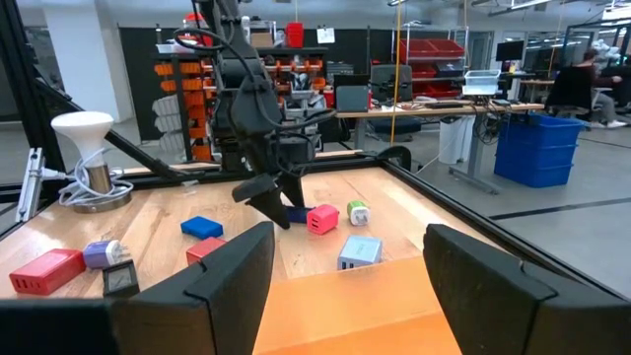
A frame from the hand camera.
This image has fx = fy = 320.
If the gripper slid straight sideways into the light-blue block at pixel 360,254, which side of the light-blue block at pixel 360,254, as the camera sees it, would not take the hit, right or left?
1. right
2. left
1.
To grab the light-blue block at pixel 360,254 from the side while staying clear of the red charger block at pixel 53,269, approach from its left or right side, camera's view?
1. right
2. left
1.
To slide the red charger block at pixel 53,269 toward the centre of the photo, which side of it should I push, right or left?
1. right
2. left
2.
